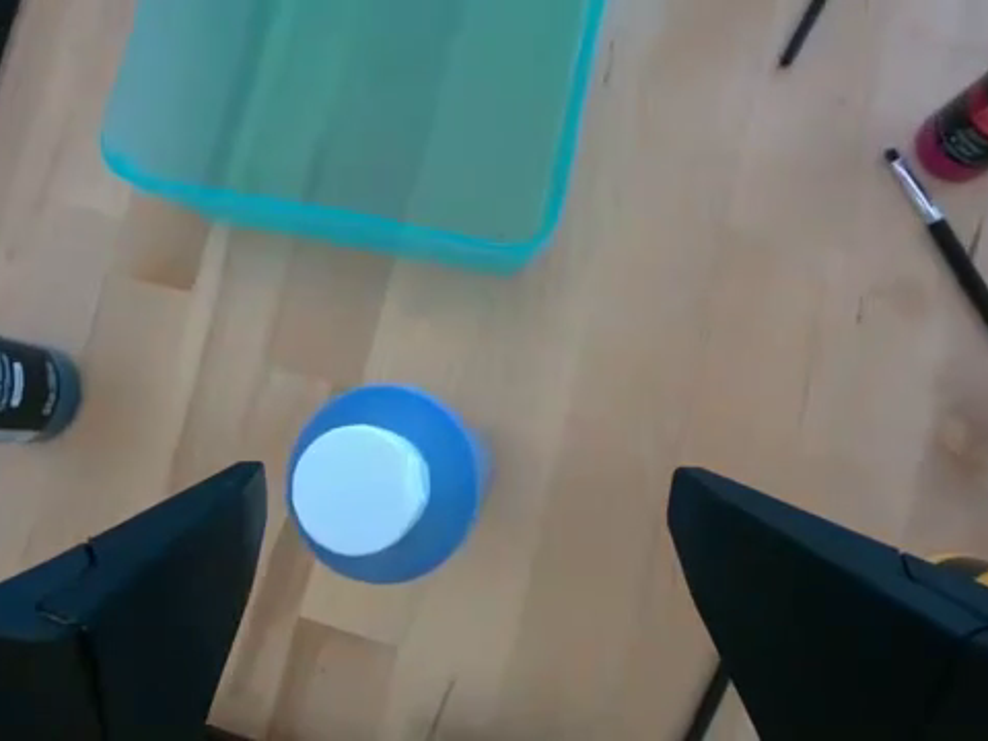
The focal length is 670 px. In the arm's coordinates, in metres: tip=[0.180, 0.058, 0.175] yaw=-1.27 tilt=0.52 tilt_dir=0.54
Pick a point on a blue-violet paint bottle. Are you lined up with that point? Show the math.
Blue-violet paint bottle: at (381, 488)
Spot straight below the gripper: (476, 490)
Error right in the picture ≈ -0.019 m
Error up in the picture ≈ 0.001 m
Picture right, in the arm's axes = (cos(yaw), sin(yaw)) = (cos(-1.27), sin(-1.27)) = (0.296, -0.955)
Picture up, in the arm's axes = (-sin(yaw), cos(yaw)) = (0.955, 0.296)
Move = error right × picture right + error up × picture up = -0.019 × (0.296, -0.955) + 0.001 × (0.955, 0.296) = (-0.005, 0.018) m
Goal = tip + move = (0.180, 0.058) + (-0.005, 0.018) = (0.175, 0.076) m
Length of the move = √((-0.005)² + 0.018²) = 0.019 m
Lined up (within 0.02 m)? 0.019 < 0.02, so yes
